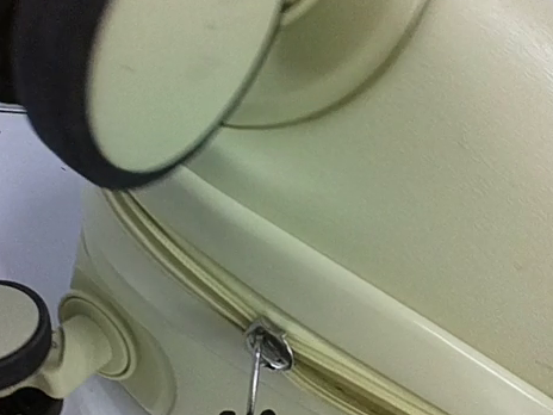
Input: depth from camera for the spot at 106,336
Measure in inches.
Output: around 5.2 in
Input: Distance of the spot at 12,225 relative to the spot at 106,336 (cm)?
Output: around 15.0 cm
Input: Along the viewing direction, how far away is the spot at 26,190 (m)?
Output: around 0.262 m
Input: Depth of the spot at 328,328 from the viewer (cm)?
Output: around 9.6 cm
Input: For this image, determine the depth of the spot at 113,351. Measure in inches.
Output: around 5.3 in
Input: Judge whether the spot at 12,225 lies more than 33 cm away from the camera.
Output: no
